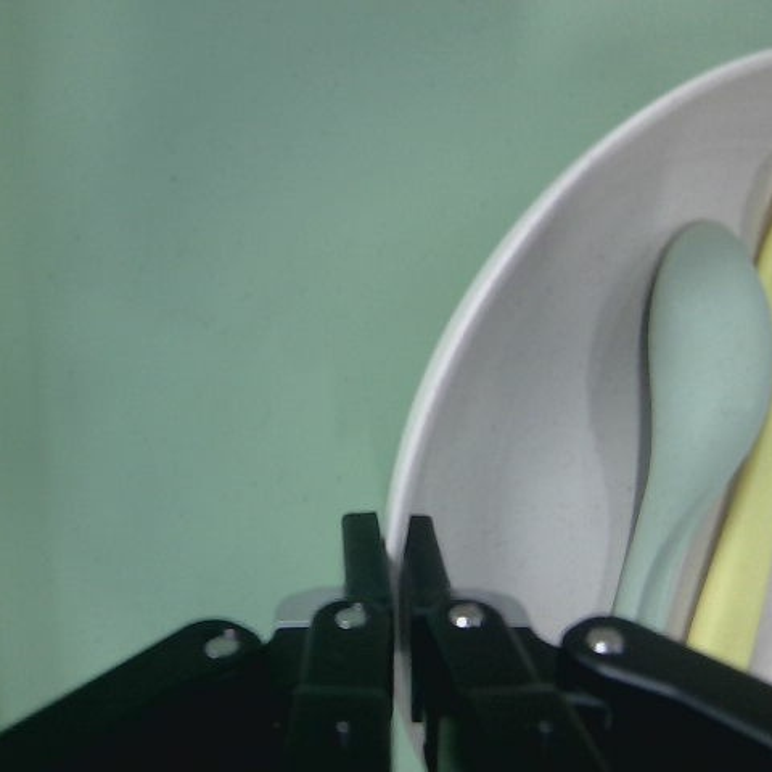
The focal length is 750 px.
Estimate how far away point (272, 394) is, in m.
0.18
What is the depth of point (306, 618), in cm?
11.5
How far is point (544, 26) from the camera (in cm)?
18.5
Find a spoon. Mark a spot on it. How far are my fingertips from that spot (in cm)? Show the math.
Where the fingertips would meet: pixel (389, 565), depth ≈ 15.9 cm
Spoon: pixel (710, 328), depth ≈ 16.2 cm
Ahead = object depth − fingertip depth = 16.2 − 15.9 = 0.3 cm
Right of the fingertips ≈ 6.9 cm
Down from the fingertips ≈ -5.0 cm
Total distance = √(ahead² + right² + down²) = √(0.3² + 6.9² + (-5.0)²) = 8.5 cm
